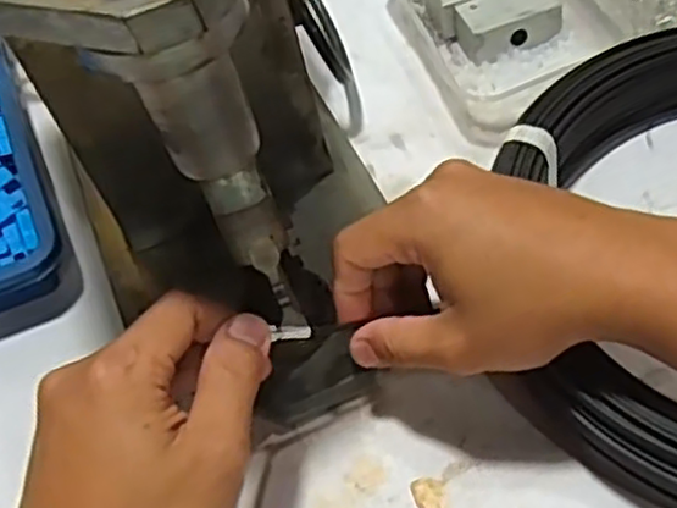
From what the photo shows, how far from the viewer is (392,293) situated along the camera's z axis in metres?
0.38

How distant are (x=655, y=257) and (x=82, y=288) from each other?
1.061ft

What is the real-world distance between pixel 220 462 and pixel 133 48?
0.15m

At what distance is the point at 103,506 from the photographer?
0.29m

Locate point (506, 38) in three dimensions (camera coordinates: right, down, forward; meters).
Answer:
(0.111, -0.140, 0.532)

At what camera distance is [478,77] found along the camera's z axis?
0.53m

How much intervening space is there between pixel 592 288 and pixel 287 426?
173mm

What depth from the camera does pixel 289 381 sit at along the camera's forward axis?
1.336 feet

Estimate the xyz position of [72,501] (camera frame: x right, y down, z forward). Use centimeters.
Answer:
(-8.7, 8.3, 29.4)

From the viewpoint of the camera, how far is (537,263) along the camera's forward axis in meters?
0.31

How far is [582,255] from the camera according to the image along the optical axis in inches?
11.90

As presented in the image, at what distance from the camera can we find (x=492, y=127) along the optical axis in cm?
50.5

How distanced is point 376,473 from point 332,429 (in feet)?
0.11

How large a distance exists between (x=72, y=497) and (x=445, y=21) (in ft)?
1.28

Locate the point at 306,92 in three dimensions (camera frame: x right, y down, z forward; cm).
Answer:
(-1.4, -8.4, 44.0)

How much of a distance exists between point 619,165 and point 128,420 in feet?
1.02

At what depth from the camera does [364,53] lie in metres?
0.57

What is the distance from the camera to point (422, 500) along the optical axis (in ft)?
1.22
